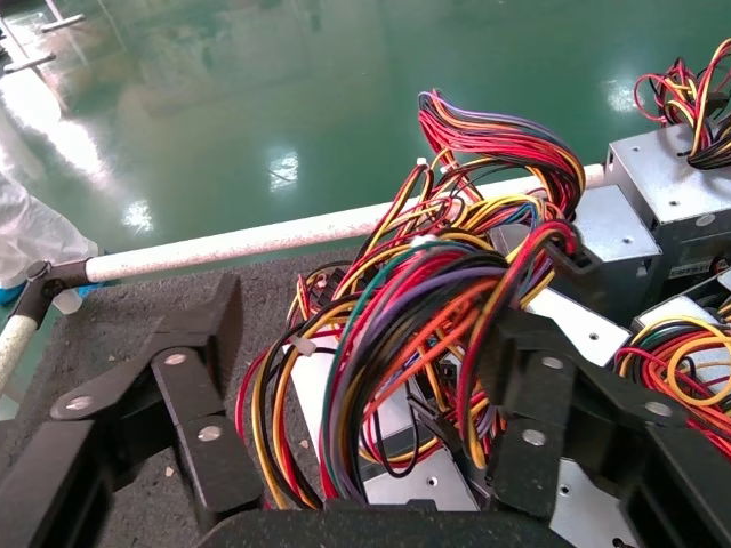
[request] If I'm looking through this camera, how far away is the table at <126, 309>? Reply in plain English.
[reply] I'd estimate 55.6 centimeters.
[request] If I'm looking through this camera, how far away is point <56, 339>? Reply in plain English.
[reply] I'd estimate 54.9 centimeters.
[request] If I'm looking through this camera, how far away is point <639, 223>? Reply in plain English.
[reply] I'd estimate 32.0 centimeters.
[request] If I'm looking through this camera, how far away is point <422, 298>? Reply in plain English.
[reply] I'd estimate 14.9 centimeters.
[request] If I'm looking through this camera, how far away is point <597, 300>? Reply in plain English.
[reply] I'd estimate 33.3 centimeters.
